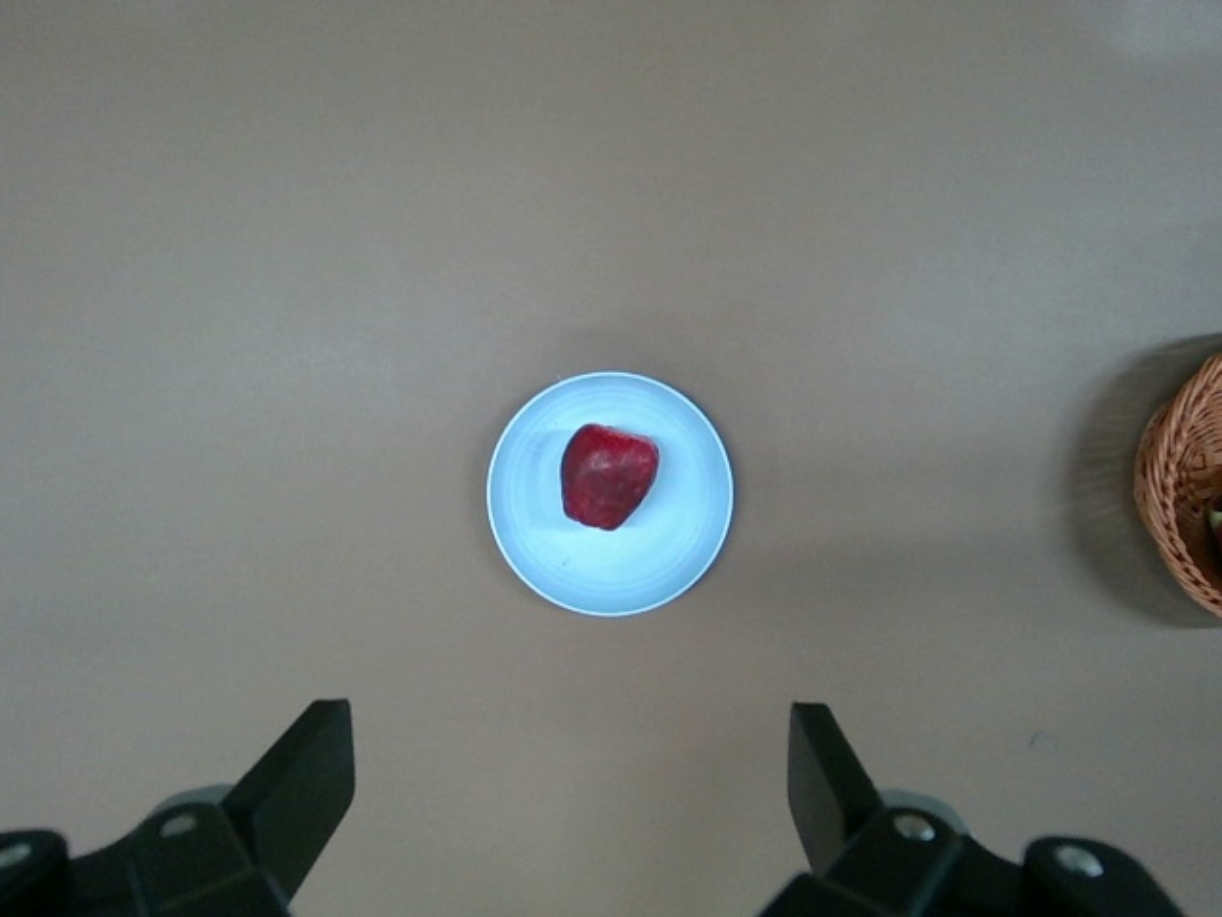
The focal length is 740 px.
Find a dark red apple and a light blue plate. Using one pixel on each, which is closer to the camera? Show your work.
Dark red apple: at (608, 467), depth ≈ 55.0 cm
Light blue plate: at (625, 572), depth ≈ 62.0 cm
Comparison: 55.0 < 62.0
Closer: dark red apple
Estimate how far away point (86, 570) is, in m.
0.627
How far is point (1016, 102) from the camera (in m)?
0.599
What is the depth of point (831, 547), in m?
0.630
